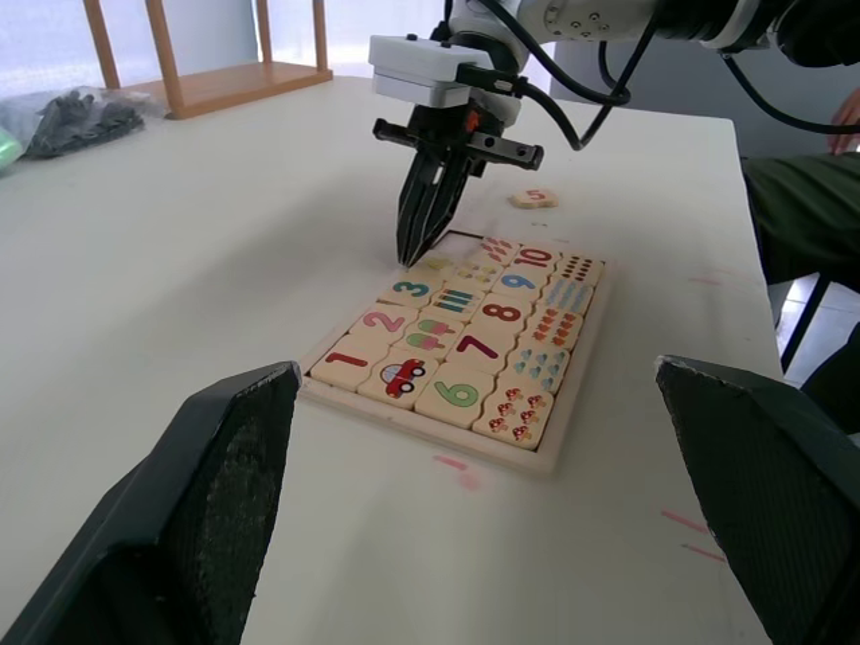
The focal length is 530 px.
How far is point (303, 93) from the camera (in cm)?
76.7
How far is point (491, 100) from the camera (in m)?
0.316
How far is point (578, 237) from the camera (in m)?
0.393
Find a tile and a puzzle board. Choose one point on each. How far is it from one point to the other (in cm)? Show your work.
Tile: at (454, 393), depth ~ 24.1 cm
Puzzle board: at (466, 355), depth ~ 26.4 cm
Gap across the image ~ 1.7 cm
Depth gap = 26.4 - 24.1 = 2.3 cm
Total distance = sqrt(gap across the image**2 + depth gap**2) = sqrt(1.7**2 + 2.3**2) = 2.9 cm
